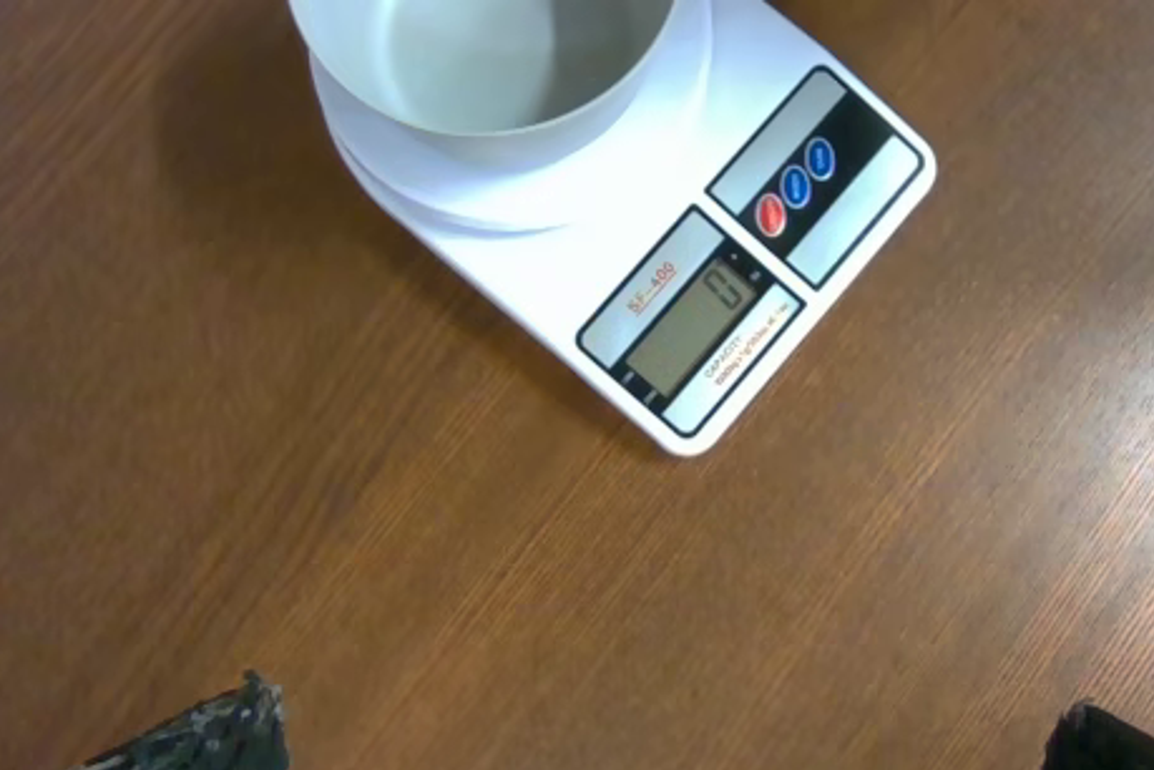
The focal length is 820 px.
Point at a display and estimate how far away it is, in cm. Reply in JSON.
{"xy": [717, 298], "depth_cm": 29.7}
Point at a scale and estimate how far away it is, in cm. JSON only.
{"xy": [667, 250], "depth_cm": 29.5}
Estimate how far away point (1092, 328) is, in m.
0.317
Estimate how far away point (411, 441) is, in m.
0.307
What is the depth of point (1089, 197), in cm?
32.4
